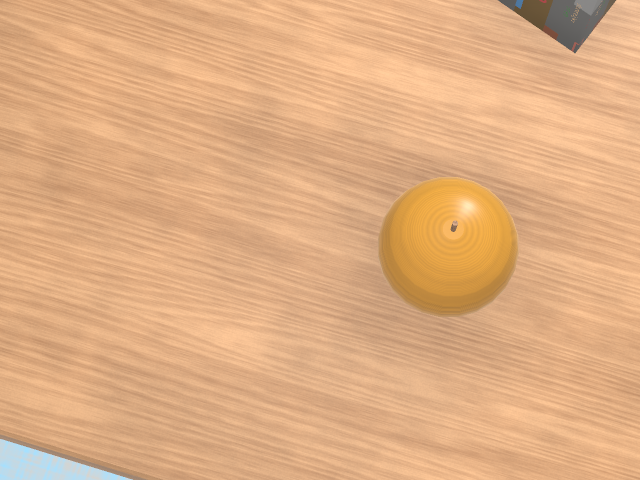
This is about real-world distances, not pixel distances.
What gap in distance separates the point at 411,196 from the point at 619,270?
11.9 centimetres

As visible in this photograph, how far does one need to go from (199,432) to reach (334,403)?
66mm

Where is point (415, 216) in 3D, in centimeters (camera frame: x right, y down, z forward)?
(4.4, -1.1, 70.2)

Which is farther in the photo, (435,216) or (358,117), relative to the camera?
(358,117)

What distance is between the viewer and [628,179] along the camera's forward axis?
0.767 meters

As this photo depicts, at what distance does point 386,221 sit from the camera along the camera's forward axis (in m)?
0.716

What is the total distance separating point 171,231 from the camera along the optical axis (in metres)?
0.759

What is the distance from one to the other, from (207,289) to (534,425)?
172 millimetres

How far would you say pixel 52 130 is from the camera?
2.538 feet

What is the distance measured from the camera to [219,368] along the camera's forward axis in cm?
74.1

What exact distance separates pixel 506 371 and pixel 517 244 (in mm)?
66

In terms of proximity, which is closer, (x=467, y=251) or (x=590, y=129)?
(x=467, y=251)

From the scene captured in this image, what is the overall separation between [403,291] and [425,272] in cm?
1.9

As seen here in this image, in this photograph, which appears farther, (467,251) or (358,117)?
(358,117)

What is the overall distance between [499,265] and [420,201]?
0.153ft

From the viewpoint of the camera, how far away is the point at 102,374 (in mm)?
740

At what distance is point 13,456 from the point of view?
1.557 meters

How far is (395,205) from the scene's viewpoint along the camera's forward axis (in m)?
0.716

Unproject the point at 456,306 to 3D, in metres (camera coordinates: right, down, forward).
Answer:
(0.063, 0.031, 0.706)

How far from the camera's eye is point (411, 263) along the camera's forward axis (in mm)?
699

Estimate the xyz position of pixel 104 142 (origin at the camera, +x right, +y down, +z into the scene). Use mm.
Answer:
(-109, -49, 772)
